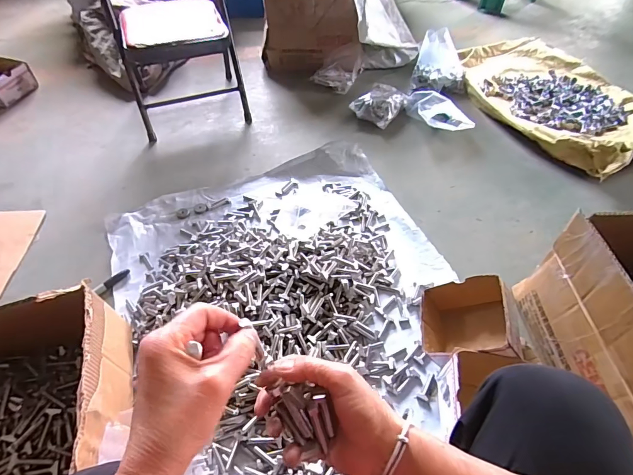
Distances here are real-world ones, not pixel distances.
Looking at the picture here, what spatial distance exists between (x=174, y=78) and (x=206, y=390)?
1.39m

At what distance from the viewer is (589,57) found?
1429mm

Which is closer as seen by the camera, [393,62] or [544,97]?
[544,97]

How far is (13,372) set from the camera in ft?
2.08

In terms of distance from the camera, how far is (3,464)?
20.72 inches

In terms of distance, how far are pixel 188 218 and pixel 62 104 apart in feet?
2.58

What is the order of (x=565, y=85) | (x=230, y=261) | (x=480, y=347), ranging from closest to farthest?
(x=480, y=347), (x=230, y=261), (x=565, y=85)

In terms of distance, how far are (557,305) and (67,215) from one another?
112.6 cm

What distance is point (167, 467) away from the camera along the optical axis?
0.21m

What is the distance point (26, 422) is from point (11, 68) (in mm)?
1292

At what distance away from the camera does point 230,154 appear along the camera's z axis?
108.5 centimetres

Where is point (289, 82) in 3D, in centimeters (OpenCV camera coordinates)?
(-10.1, -57.7, 136.4)

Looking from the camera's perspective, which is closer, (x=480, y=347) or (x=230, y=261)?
(x=480, y=347)

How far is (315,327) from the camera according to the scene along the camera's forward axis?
2.317 feet

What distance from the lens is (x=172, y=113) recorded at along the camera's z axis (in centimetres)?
122.2

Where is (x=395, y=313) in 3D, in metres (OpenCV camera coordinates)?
(0.163, 0.157, 0.758)

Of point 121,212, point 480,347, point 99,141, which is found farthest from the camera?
point 99,141

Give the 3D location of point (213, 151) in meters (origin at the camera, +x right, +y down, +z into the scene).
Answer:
(-0.310, -0.258, 1.097)

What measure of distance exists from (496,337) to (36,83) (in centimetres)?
168.1

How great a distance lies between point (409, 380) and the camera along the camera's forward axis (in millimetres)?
677

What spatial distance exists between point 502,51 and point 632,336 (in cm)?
132.0

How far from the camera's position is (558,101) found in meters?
1.22

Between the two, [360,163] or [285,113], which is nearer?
[360,163]
